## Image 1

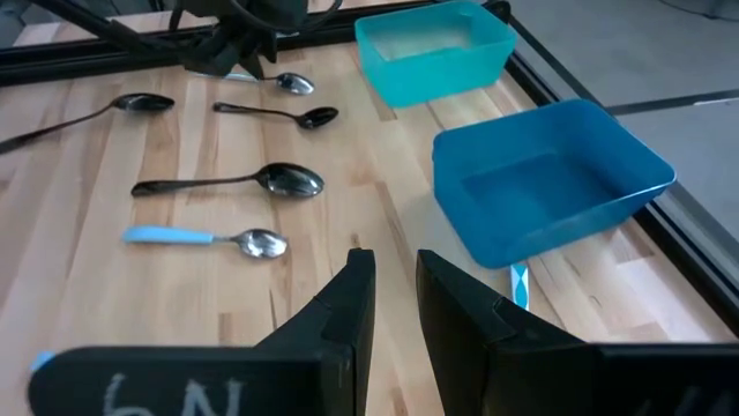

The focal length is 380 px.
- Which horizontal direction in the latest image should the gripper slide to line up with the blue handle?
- Left.
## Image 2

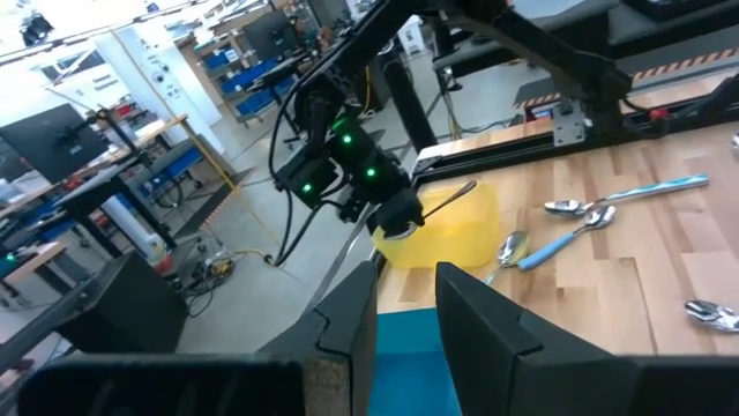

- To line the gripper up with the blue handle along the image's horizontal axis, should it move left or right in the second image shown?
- Right.
